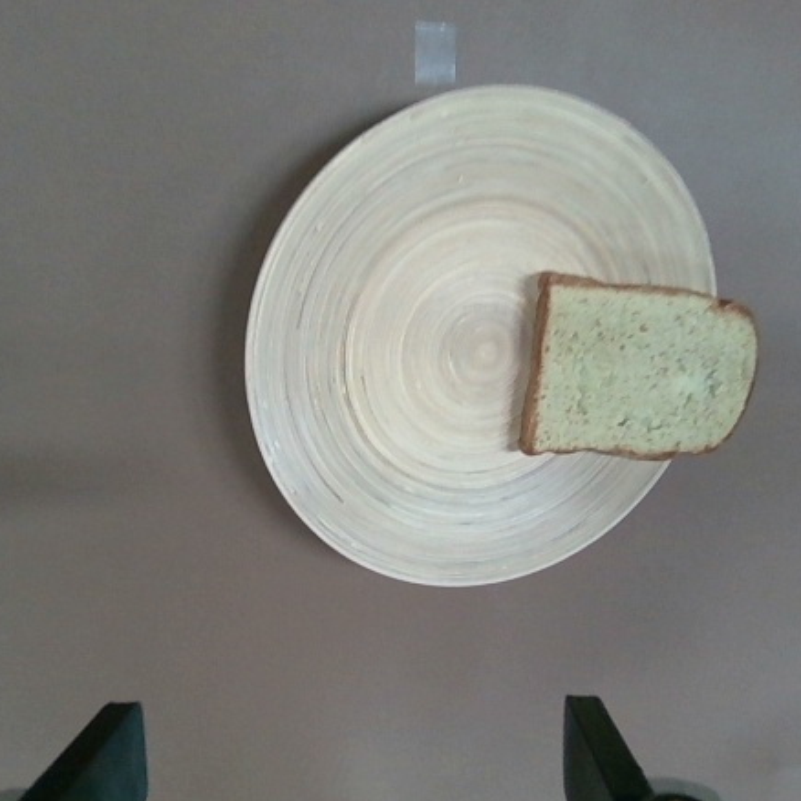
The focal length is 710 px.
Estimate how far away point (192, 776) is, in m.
0.50
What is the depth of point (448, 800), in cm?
58.5
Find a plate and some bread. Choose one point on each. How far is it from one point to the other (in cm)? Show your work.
Plate: at (390, 326), depth ~ 42.7 cm
Bread: at (642, 372), depth ~ 44.8 cm
Difference across the image ~ 16.1 cm
Depth difference = 44.8 - 42.7 = 2.1 cm
Distance = sqrt(difference across the image**2 + depth difference**2) = sqrt(16.1**2 + 2.1**2) = 16.2 cm
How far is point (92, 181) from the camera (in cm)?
36.4
